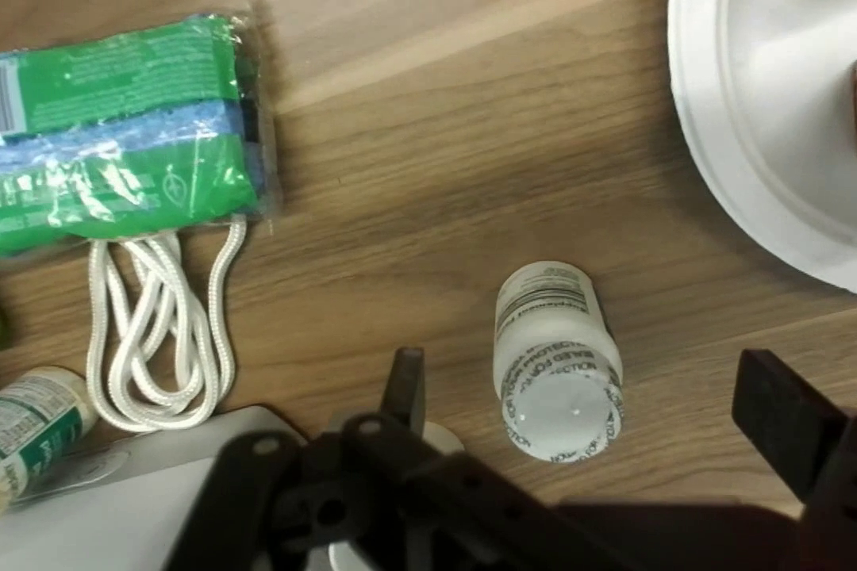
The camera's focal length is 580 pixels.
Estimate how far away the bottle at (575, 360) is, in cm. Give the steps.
Real span ≈ 4.3 cm
Opposite edges: (494, 363), (621, 359)
Span in the image = √((621 − 494)² + (363 − 359)²) = 127 px
Distance from the camera = focal length × real span / span in the image = 580 × 4.3 / 127 = 19.6 cm
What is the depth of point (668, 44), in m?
0.217
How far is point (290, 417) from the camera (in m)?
0.294
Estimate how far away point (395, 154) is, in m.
0.239
